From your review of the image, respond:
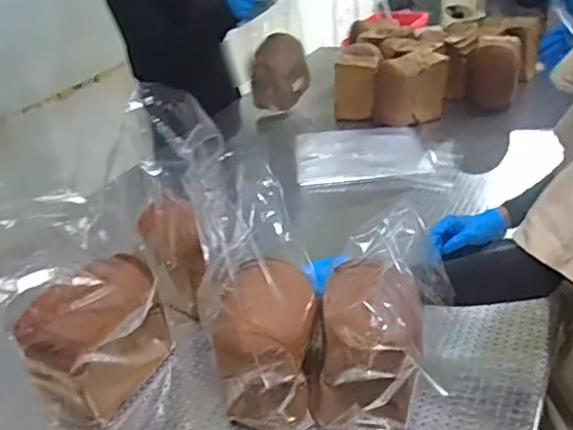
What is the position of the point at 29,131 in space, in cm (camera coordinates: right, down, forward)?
(-87.3, -28.3, 208.3)

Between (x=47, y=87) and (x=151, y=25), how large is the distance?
61.1 cm

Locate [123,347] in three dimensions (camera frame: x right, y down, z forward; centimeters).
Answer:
(-23.4, 19.0, 88.1)

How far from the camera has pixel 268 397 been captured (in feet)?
2.700

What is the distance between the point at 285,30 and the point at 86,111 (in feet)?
3.259

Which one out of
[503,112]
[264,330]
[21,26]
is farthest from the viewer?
[21,26]

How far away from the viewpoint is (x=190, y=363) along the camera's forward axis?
969 mm

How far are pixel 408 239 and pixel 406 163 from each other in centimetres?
65.8

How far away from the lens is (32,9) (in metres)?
2.033

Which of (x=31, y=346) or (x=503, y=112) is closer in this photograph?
(x=31, y=346)

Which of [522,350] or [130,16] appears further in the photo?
[130,16]

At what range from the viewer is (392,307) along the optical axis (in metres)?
0.736

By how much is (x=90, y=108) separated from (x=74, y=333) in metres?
1.757

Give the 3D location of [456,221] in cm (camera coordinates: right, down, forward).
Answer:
(31.4, 1.2, 112.9)

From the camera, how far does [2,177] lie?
2.022 metres

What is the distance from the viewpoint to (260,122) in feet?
6.184

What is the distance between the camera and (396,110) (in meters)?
1.676

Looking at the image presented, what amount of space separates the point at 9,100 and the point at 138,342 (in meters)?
1.387

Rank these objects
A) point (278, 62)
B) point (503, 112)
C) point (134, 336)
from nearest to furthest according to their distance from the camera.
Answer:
point (134, 336), point (503, 112), point (278, 62)

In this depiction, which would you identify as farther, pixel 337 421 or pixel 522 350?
pixel 522 350

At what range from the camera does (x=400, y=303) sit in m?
0.758

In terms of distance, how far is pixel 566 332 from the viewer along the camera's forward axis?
1018 mm

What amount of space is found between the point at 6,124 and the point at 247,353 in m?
1.601
